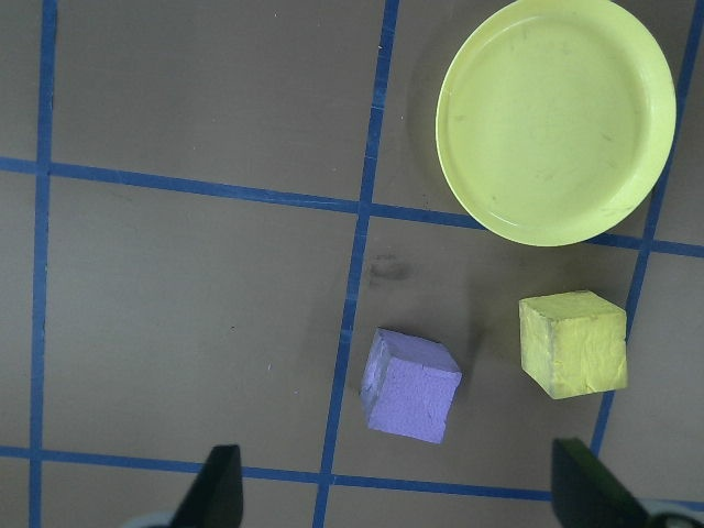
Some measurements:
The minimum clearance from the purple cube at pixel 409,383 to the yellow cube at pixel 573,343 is 7 cm.
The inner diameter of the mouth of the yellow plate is 17 cm.
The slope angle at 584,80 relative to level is 2°.
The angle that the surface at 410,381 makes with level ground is 2°.
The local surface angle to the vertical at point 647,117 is 57°.
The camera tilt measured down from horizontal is 78°.
